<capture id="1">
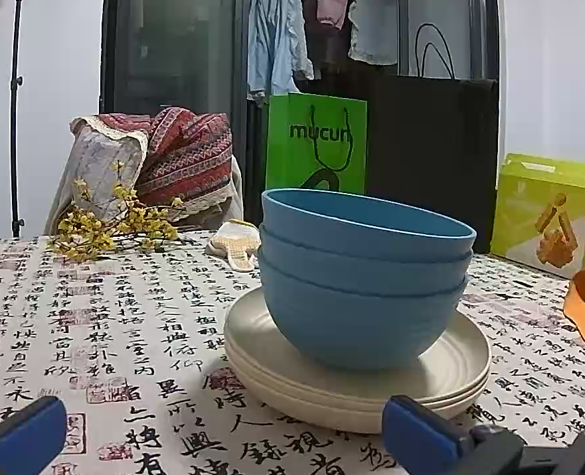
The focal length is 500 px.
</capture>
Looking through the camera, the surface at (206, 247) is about 82.8 cm away.
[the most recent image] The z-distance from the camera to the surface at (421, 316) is 29.3 cm.
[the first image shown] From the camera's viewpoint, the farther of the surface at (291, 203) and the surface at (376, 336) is the surface at (291, 203).
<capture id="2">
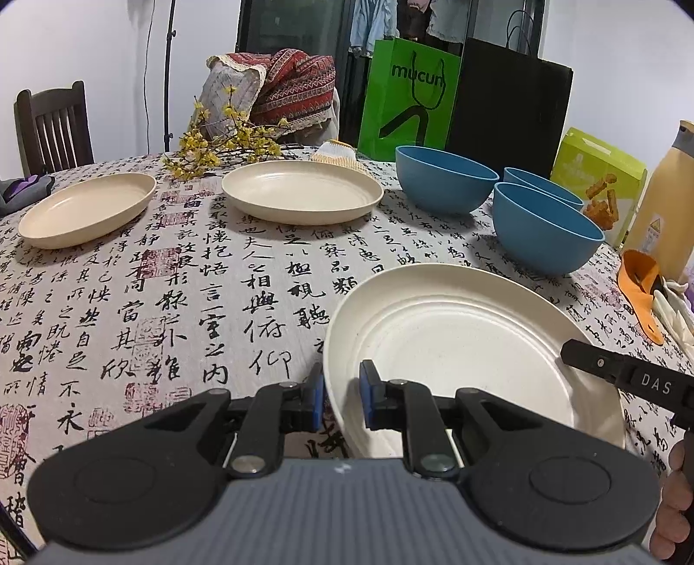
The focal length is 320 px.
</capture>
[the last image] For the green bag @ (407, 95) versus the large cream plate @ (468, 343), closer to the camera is the large cream plate.
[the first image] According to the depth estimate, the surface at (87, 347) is 38.7 cm from the camera.
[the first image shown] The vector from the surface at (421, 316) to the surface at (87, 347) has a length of 27.1 cm.
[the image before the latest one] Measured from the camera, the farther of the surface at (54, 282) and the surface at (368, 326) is the surface at (54, 282).
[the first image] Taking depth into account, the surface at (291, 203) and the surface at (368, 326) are 12.8 cm apart.
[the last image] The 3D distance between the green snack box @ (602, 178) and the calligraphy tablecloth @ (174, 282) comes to 74.7 cm.
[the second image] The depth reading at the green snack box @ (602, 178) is 48.1 cm.
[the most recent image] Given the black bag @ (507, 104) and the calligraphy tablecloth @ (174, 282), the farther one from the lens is the black bag.
